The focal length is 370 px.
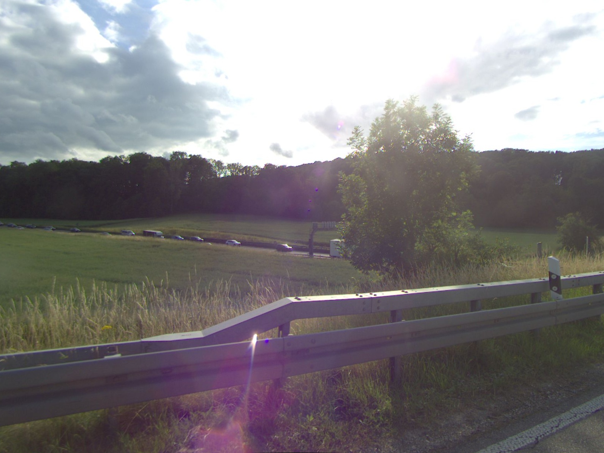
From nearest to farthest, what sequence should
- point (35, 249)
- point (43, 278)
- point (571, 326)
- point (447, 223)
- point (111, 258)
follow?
point (571, 326) → point (447, 223) → point (43, 278) → point (111, 258) → point (35, 249)

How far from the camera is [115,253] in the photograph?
5892cm

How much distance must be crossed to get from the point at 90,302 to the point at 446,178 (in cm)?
2102

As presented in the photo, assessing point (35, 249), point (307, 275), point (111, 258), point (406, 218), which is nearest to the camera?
point (406, 218)

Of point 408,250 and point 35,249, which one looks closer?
point 408,250

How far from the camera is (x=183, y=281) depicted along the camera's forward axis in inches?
1273

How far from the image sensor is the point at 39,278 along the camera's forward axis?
30.0 metres

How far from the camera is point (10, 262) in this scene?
142 ft

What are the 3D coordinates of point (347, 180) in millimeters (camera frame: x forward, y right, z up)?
(14506, 1775, 1718)

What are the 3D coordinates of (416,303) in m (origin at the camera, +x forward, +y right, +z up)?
(3.89, 1.20, -0.77)

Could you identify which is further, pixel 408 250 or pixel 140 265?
pixel 140 265

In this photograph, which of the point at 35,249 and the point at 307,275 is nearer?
the point at 307,275

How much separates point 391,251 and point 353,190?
8.81 feet

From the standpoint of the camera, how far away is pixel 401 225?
13248 millimetres

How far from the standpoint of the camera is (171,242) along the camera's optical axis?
76065 mm

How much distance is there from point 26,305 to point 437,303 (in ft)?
72.3

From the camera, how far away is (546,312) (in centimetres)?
492

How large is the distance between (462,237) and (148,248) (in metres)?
63.3

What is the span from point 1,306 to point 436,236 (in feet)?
72.1

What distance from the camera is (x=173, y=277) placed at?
34901 millimetres

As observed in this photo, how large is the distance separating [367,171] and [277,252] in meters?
51.7

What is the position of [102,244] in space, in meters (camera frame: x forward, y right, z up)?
(74.18, -39.86, -3.39)

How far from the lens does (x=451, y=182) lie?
43.1 ft
